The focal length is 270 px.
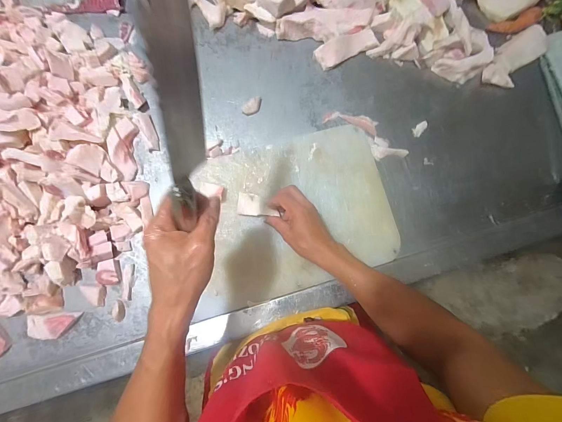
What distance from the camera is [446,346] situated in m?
0.341

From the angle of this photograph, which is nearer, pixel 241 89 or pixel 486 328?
pixel 241 89

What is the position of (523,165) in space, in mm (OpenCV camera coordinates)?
(546, -102, 612)

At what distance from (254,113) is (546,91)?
2.243 ft

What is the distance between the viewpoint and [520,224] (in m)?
0.581

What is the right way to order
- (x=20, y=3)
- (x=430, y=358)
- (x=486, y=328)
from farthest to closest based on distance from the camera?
1. (x=486, y=328)
2. (x=20, y=3)
3. (x=430, y=358)

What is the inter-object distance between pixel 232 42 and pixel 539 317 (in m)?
1.862

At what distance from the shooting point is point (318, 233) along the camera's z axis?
0.448m

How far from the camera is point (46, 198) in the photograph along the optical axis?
494 millimetres

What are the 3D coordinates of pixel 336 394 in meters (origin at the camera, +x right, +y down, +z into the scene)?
(0.047, 0.155, 0.229)

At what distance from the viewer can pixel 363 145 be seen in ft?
1.855

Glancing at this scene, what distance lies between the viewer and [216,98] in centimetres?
57.8

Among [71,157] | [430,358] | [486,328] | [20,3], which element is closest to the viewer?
[430,358]

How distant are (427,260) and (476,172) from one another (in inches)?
9.16

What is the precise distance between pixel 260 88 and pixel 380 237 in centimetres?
40.3

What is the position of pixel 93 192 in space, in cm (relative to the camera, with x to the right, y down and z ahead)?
(-34.5, -3.4, 49.9)

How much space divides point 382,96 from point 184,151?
1.665 ft

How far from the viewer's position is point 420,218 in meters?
0.576

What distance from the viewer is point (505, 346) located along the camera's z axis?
138.2cm

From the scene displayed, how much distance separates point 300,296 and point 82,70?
632 millimetres

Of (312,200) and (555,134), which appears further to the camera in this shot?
(555,134)

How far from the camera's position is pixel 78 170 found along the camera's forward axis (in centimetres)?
48.7
